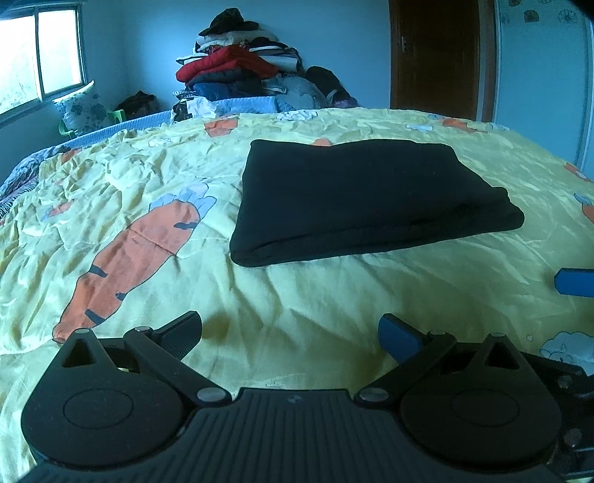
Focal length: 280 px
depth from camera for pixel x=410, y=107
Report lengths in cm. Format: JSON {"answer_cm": 210.9}
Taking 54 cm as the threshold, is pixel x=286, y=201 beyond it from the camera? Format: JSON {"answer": false}
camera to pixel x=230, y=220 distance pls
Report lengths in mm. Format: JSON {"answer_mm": 247}
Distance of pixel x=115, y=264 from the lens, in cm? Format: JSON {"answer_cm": 21.4}
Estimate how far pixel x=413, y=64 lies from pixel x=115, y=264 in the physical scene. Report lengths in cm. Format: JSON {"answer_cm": 262.0}
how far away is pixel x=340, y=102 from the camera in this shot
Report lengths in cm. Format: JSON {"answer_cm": 198.4}
